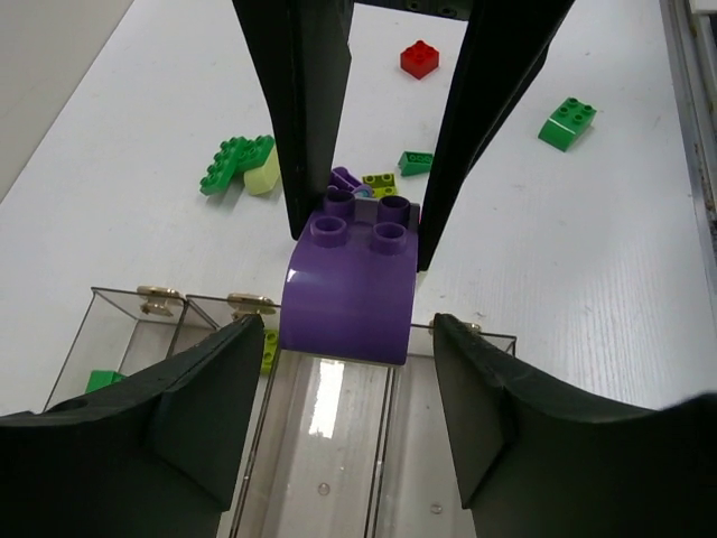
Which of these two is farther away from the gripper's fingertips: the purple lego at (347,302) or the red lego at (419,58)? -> The red lego.
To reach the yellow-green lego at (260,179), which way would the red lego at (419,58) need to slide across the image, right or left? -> Left.
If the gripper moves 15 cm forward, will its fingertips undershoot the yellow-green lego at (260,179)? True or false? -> True.
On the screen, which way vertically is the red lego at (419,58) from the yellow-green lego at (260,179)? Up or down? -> Up.
